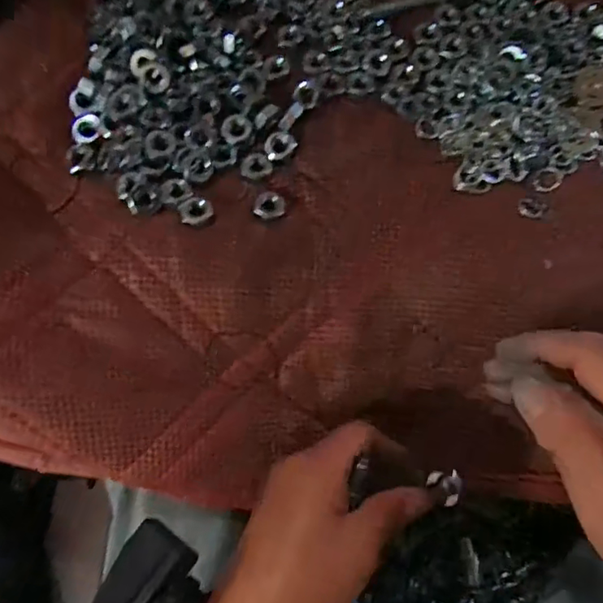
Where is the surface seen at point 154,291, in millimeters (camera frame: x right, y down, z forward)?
(-77, -5, 285)

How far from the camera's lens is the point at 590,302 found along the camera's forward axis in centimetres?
29.1

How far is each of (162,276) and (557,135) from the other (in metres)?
0.233

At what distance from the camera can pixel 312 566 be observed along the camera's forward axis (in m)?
0.238

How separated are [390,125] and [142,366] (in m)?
0.191

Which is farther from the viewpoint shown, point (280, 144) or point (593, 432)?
point (280, 144)

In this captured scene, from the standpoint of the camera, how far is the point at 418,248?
297 mm

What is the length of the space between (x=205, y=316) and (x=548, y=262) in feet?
0.602

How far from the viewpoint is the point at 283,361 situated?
0.301 m

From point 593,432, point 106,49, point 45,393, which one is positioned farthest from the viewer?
point 106,49

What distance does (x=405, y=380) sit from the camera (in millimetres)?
297

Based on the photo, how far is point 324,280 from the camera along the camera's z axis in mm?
299

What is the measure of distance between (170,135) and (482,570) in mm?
360

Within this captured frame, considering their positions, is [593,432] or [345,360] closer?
[593,432]

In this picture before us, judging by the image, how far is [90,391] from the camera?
10.99 inches

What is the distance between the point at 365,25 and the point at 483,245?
0.501ft

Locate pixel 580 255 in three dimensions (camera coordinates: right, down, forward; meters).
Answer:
(0.150, -0.025, 0.294)

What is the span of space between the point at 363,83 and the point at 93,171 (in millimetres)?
160

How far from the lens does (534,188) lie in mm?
303

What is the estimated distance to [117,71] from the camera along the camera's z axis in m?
0.300

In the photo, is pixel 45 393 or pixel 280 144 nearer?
pixel 45 393

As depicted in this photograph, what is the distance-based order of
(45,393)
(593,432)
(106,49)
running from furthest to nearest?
(106,49), (45,393), (593,432)

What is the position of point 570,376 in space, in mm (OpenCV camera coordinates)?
(112, 31, 228)
